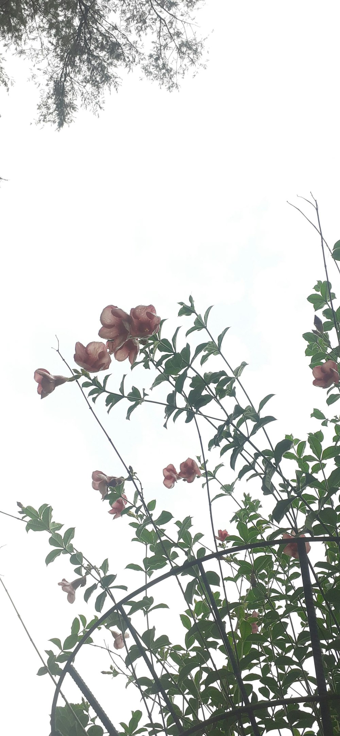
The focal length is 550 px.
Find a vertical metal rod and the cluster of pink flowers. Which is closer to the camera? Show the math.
Vertical metal rod: at (151, 669), depth ~ 89.4 cm
Cluster of pink flowers: at (115, 344), depth ~ 109.3 cm
Compare the depths: 89.4 < 109.3
Answer: vertical metal rod
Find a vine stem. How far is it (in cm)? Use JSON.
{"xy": [150, 518], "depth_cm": 107.4}
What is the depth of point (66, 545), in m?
1.16
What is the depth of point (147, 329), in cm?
108.1
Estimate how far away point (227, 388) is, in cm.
115.1
